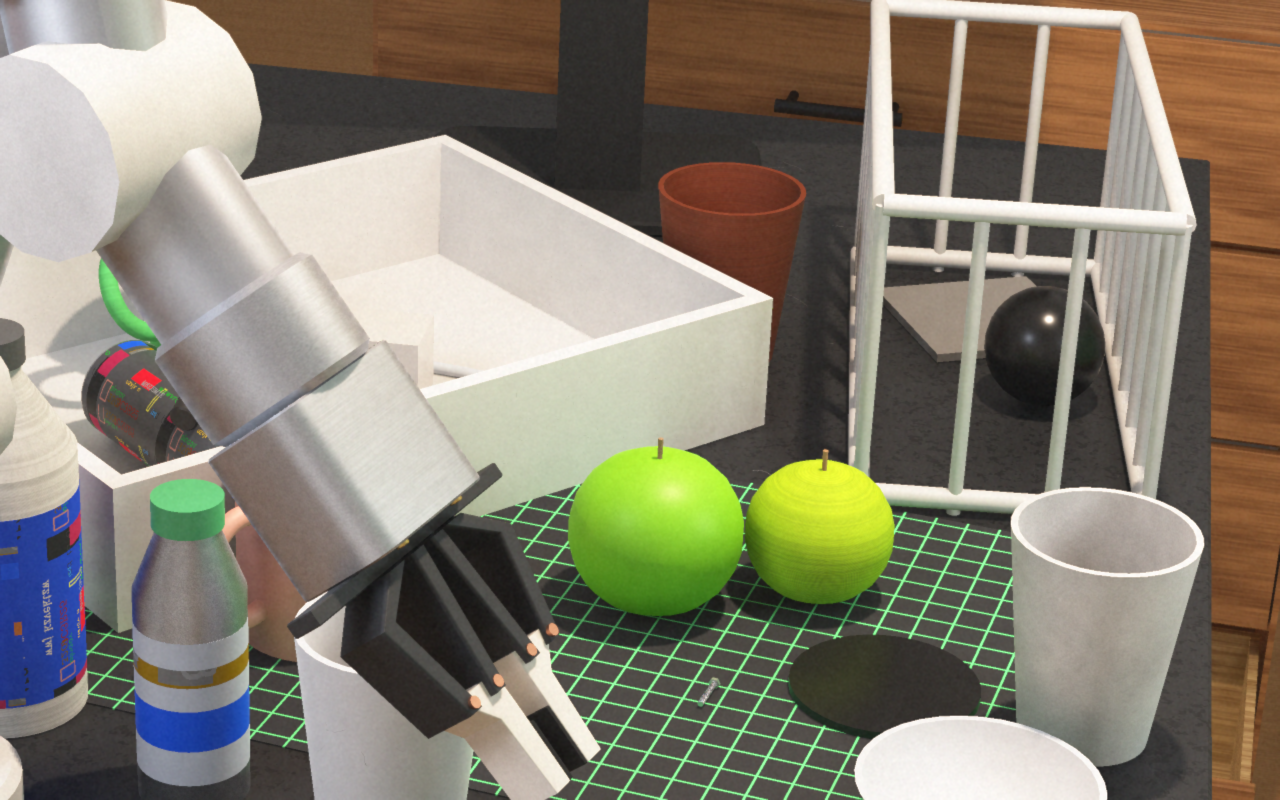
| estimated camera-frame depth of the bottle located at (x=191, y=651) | 1.2 m |
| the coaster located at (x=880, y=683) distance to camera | 1.3 m |
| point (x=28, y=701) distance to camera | 1.3 m |
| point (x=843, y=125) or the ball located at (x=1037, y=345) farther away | point (x=843, y=125) |
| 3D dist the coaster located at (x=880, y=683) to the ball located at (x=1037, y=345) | 0.3 m |
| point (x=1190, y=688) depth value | 1.3 m |
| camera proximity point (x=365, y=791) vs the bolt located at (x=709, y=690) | point (x=365, y=791) |
